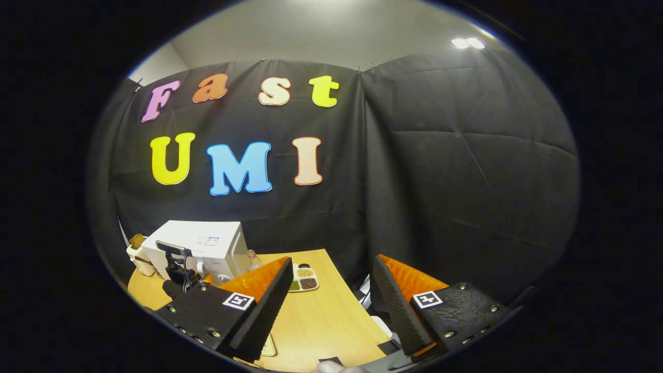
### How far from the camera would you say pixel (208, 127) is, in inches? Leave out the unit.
25

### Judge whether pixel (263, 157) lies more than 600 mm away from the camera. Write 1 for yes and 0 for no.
1

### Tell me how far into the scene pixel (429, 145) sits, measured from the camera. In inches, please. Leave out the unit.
21

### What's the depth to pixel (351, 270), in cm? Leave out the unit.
110

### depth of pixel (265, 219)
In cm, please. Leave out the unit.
86

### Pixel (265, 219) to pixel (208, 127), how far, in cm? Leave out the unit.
67

